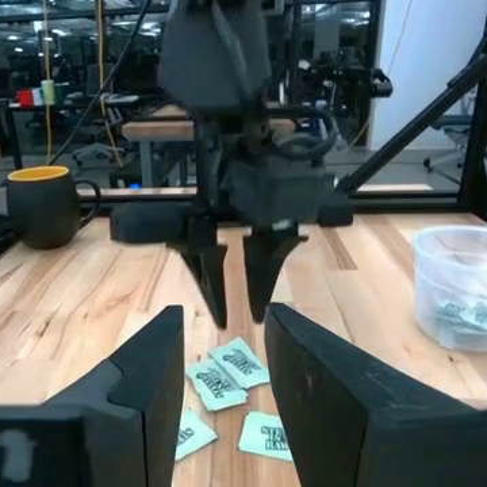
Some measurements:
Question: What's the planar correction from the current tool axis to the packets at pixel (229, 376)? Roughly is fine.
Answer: Shift 1in to the right and 7in down.

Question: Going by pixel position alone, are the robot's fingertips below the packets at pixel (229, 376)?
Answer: No.

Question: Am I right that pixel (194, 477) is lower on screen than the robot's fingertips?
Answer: Yes.

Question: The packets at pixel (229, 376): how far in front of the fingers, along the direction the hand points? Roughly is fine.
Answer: That'd be 8in.

